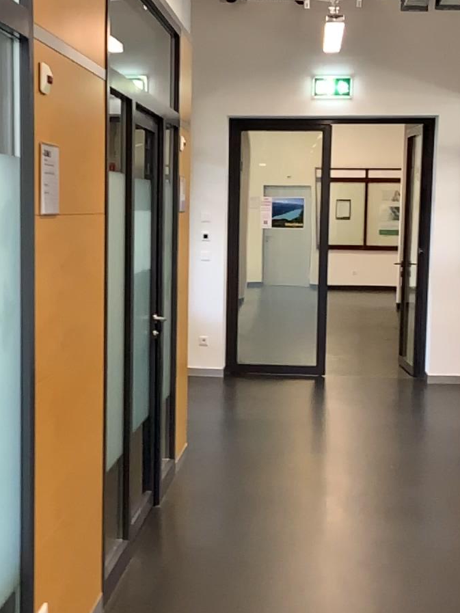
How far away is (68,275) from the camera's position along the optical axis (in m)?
3.64

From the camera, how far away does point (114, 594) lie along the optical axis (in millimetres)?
4403

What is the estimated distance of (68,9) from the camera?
3.57 metres

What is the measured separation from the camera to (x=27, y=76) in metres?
3.05

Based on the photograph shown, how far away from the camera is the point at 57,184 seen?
138 inches

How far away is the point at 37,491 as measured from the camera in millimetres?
3478
